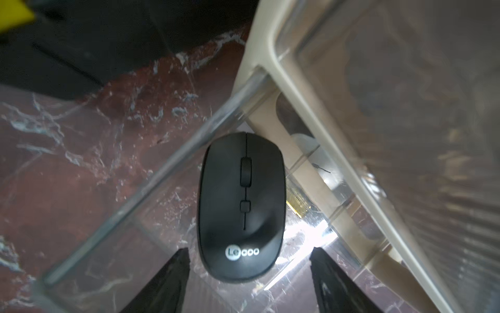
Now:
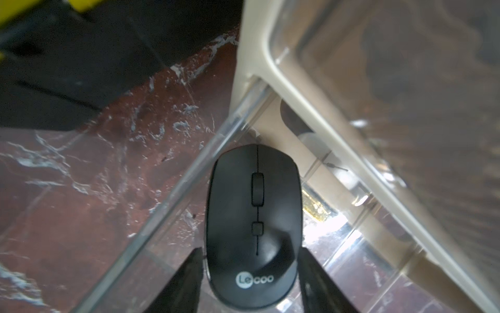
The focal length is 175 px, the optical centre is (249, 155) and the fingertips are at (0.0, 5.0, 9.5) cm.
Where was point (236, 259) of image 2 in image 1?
[225, 234]
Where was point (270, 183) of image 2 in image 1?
[258, 168]
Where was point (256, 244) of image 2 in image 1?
[244, 220]
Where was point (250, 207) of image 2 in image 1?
[238, 187]
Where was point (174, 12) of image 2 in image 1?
[188, 4]
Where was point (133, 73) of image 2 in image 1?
[140, 54]
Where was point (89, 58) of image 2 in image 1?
[103, 32]
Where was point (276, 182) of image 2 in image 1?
[263, 168]
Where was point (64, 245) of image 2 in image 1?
[49, 213]
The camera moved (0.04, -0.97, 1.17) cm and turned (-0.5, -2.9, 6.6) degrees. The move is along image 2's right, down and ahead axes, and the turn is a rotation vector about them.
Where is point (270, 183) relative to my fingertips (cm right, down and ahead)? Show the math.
In image 1: (258, 168)
Lens distortion: small
Corrected for the turn = (258, 168) rotated by (0.5, 2.9, -6.6) degrees = (268, 165)
Shift in y = 165 - 183 = -18 px
Pixels from centre = 165 - 155 = 10 px
Depth = (focal length · move down - pixels from centre · move ahead) / shift = (175 · (-0.97) - 10 · 1.17) / (-18) = (-169.75 - 11.7) / (-18) = -181.45 / (-18) = 10.1 cm
Right of the camera = (x - centre x) · depth / focal length = (270 - 249) · 10.1 / 175 = 1.2 cm
Down from the camera = (y - centre y) · depth / focal length = (183 - 155) · 10.1 / 175 = 1.6 cm
From the fingertips = (right, down, depth) - fingertips = (1.2, 1.6, 10.1) - (0.0, 5.0, 9.5) = (1.2, -3.4, 0.6) cm
Between the fingers? no
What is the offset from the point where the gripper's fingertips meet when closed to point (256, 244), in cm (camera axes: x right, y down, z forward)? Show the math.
In image 1: (244, 220)
Lens distortion: small
Corrected for the turn = (244, 220) rotated by (0.5, 2.9, -6.6) degrees = (260, 218)
Shift in y = 218 - 244 = -26 px
Pixels from centre = 218 - 155 = 63 px
Depth = (focal length · move down - pixels from centre · move ahead) / shift = (175 · (-0.97) - 63 · 1.17) / (-26) = (-169.75 - 73.71) / (-26) = -243.46 / (-26) = 9.4 cm
Right of the camera ≈ 0.4 cm
Down from the camera ≈ 4.4 cm
From the fingertips = (right, down, depth) - fingertips = (0.4, 4.4, 9.4) - (0.0, 5.0, 9.5) = (0.4, -0.6, -0.1) cm
Between the fingers? yes
